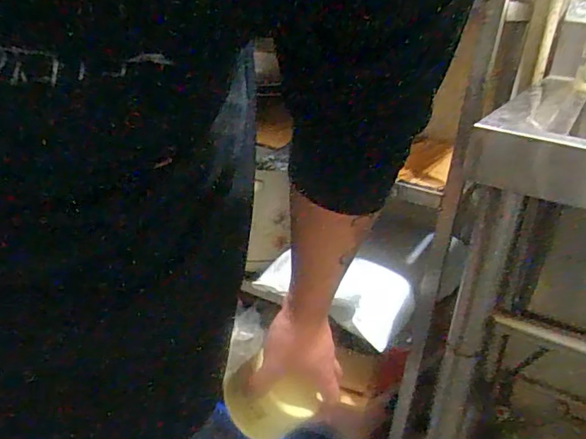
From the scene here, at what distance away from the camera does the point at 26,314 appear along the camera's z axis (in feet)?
1.637

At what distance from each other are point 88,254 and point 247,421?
26.1 cm

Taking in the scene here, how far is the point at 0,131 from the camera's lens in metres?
0.477

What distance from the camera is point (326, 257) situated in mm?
508

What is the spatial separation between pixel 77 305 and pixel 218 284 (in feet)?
0.430

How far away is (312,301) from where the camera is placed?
53.0 centimetres

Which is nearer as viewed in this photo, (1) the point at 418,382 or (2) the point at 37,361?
(2) the point at 37,361

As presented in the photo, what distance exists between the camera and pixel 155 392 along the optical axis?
1.691 feet

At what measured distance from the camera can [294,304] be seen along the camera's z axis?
1.778 ft

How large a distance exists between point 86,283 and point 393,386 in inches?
26.75

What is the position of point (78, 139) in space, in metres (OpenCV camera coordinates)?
(-0.192, -0.072, 0.495)

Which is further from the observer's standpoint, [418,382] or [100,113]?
[418,382]

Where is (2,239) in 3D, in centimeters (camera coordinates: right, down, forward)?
(-25.9, 1.9, 49.0)

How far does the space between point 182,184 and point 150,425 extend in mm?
234

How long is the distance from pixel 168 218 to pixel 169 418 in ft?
0.648

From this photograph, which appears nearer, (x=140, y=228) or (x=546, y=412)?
(x=140, y=228)

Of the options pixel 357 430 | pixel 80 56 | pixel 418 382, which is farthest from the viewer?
pixel 357 430

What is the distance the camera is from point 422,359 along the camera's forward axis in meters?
0.936

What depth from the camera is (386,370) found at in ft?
3.341

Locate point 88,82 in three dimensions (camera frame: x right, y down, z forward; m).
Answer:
(-0.180, -0.121, 0.488)

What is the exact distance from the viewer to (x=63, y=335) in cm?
50.4

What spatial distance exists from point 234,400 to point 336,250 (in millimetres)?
240

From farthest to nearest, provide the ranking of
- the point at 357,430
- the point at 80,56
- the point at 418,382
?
the point at 357,430 > the point at 418,382 > the point at 80,56
